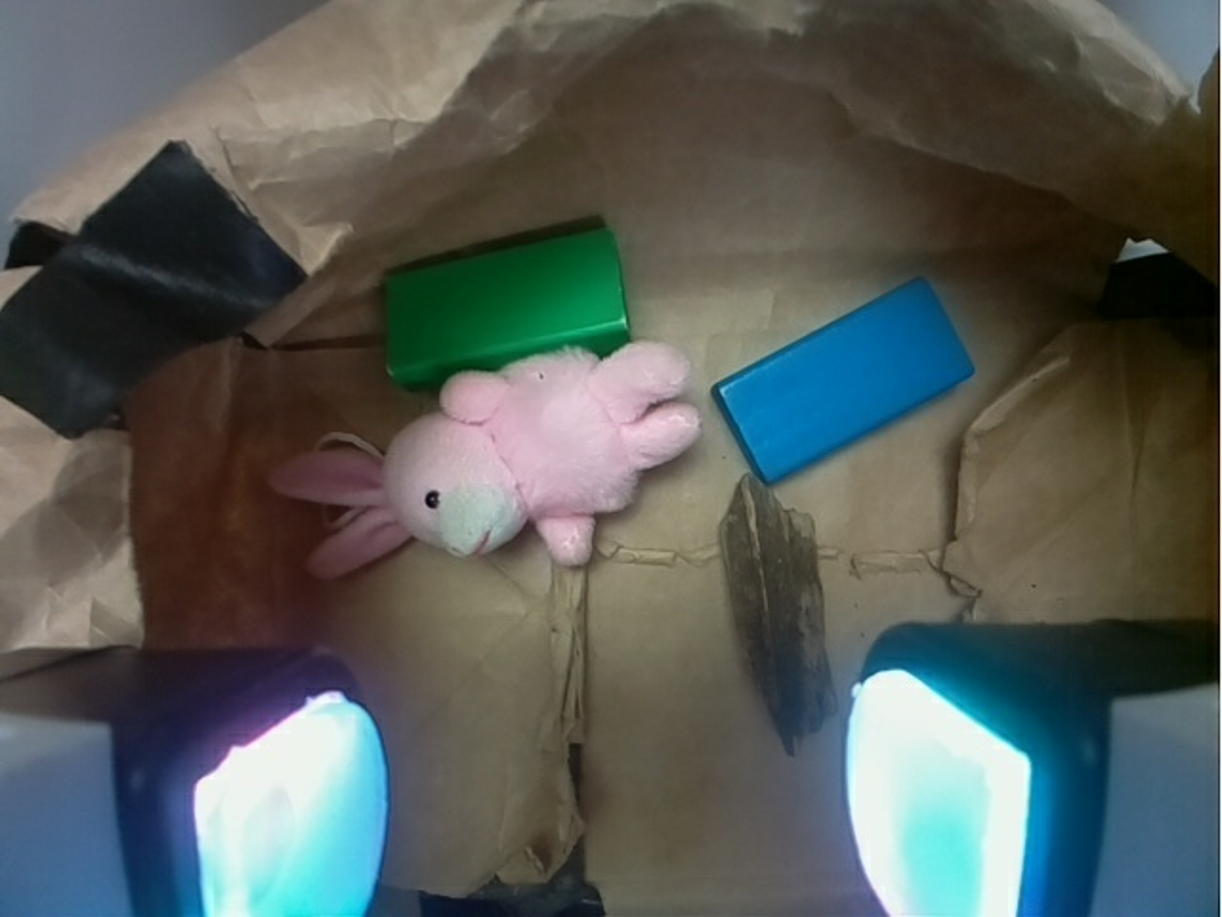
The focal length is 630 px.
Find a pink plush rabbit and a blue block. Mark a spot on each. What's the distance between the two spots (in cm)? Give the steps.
Pink plush rabbit: pixel (506, 461), depth ≈ 14.8 cm
Blue block: pixel (842, 377), depth ≈ 16.0 cm
Offset across the image ≈ 8.7 cm
Depth offset = 16.0 − 14.8 = 1.2 cm
Distance = √(offset across the image² + depth offset²) = √(8.7² + 1.2²) = 8.8 cm
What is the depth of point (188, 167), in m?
0.077
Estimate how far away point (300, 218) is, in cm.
8.6
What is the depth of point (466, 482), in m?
0.145
